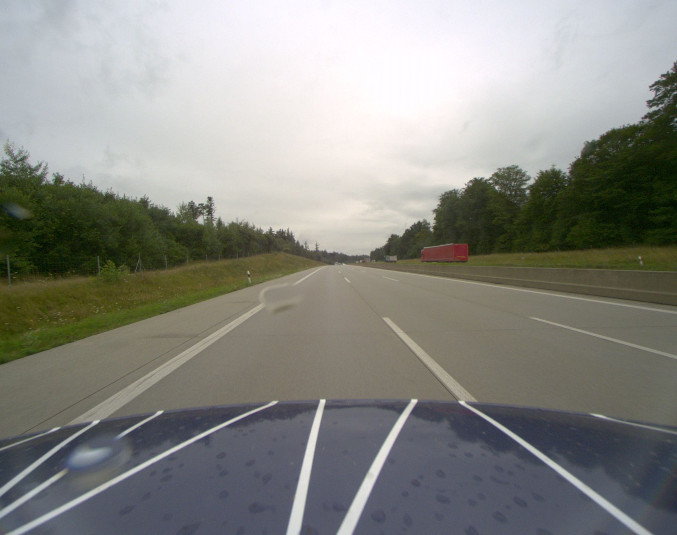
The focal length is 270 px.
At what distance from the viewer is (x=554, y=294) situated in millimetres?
11633

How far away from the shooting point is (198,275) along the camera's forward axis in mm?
21923

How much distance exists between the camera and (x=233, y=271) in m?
29.4

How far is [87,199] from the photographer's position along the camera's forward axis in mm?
23791

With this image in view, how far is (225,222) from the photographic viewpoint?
3010 inches

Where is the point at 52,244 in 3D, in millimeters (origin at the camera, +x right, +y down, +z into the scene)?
(-25822, -2040, 22858)

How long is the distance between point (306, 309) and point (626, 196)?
5618cm

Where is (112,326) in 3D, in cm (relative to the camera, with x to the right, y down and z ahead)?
(-629, 164, 719)

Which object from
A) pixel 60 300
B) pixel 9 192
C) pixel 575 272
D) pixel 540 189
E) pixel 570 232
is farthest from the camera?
pixel 540 189

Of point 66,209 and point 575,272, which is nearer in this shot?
point 575,272

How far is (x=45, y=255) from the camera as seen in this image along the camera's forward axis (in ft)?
74.1

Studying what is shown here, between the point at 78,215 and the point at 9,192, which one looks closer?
the point at 9,192

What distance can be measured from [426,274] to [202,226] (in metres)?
44.2

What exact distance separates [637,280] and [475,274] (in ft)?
31.7

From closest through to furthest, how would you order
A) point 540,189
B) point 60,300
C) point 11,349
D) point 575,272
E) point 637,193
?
1. point 11,349
2. point 60,300
3. point 575,272
4. point 637,193
5. point 540,189

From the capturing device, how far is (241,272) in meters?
31.3

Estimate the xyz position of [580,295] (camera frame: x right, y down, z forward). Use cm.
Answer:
(944, 110, 1124)

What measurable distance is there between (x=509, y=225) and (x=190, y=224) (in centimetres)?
7647

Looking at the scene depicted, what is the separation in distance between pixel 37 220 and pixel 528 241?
3250 inches

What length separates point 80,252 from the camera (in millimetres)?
24311

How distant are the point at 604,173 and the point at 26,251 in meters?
69.7

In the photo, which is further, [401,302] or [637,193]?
[637,193]

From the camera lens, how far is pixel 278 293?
14565 millimetres
